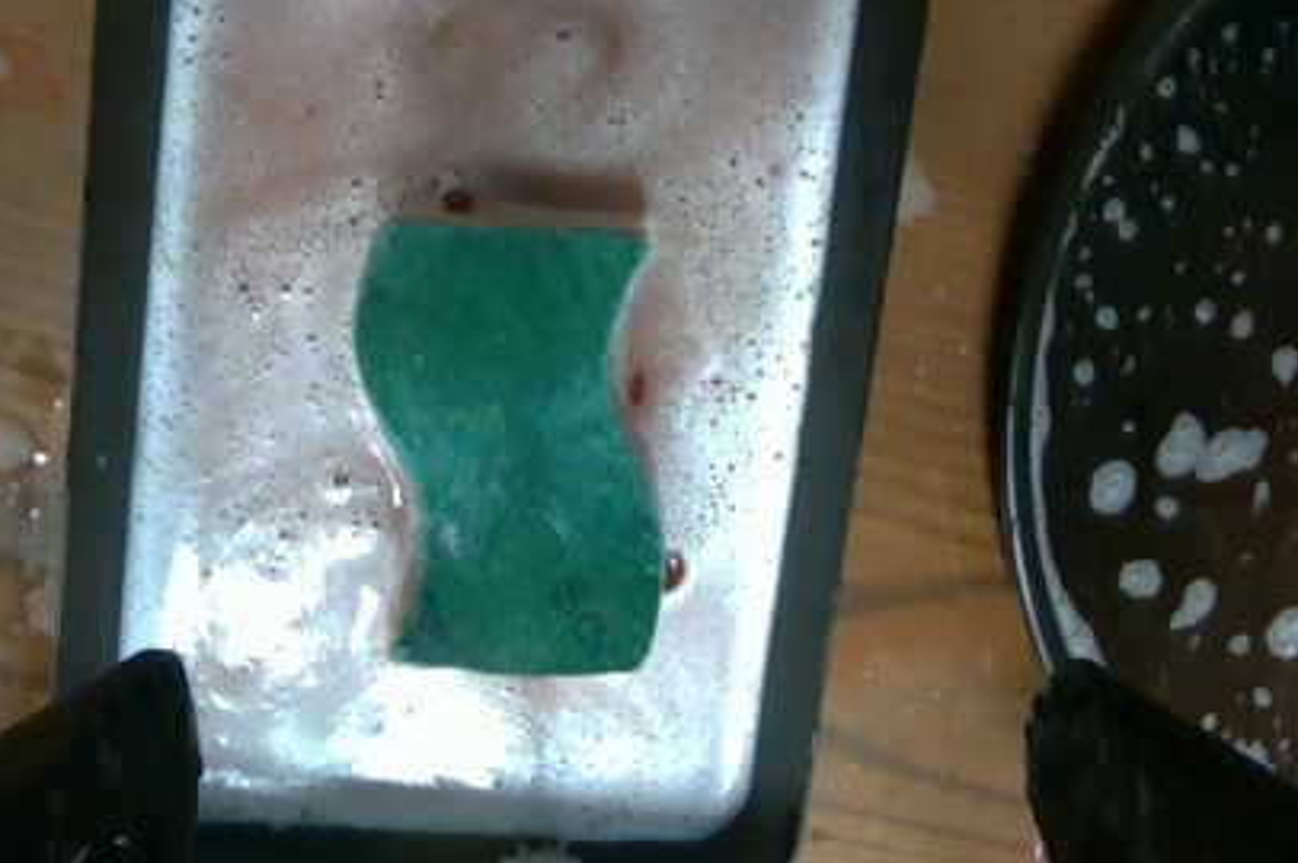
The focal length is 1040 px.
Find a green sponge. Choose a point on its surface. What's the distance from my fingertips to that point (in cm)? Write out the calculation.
Where the fingertips would meet: pixel (607, 712), depth ≈ 9.5 cm
Green sponge: pixel (516, 445), depth ≈ 25.7 cm
Forward = object depth − fingertip depth = 25.7 − 9.5 = 16.2 cm
Right of the fingertips ≈ -2.4 cm
Down from the fingertips ≈ -0.9 cm
Straight-line distance = √(forward² + right² + down²) = √(16.2² + (-2.4)² + (-0.9)²) = 16.4 cm
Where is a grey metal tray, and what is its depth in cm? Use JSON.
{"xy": [516, 59], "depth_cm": 26.7}
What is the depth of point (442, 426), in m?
0.255
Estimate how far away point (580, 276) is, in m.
0.256
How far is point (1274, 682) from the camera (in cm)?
32.3
